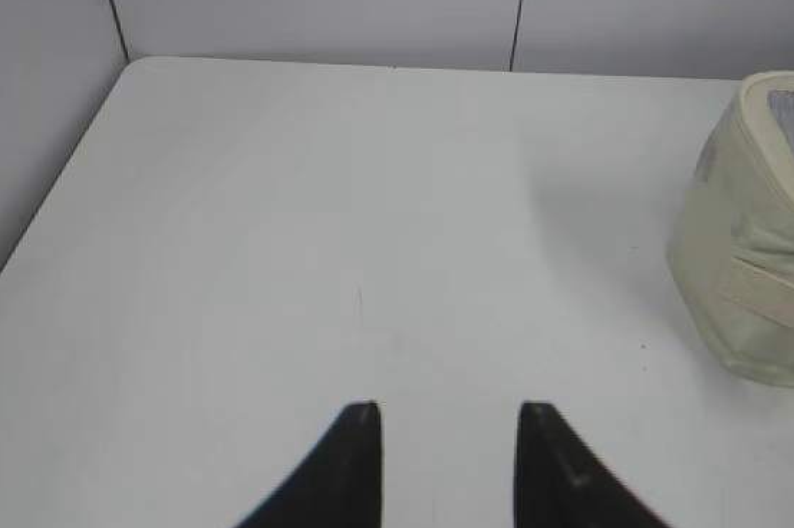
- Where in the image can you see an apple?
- Can't see any apple.
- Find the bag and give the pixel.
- x=777, y=281
